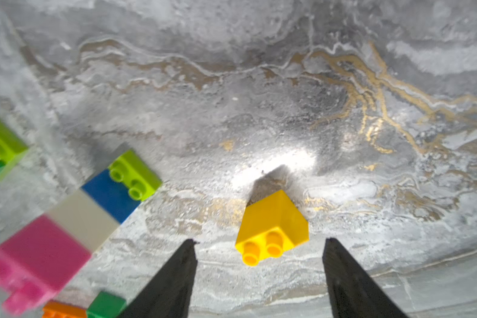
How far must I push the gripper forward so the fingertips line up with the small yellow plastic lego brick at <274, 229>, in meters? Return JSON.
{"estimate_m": 0.014}
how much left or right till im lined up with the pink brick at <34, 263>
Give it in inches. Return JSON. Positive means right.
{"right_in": -4.1}
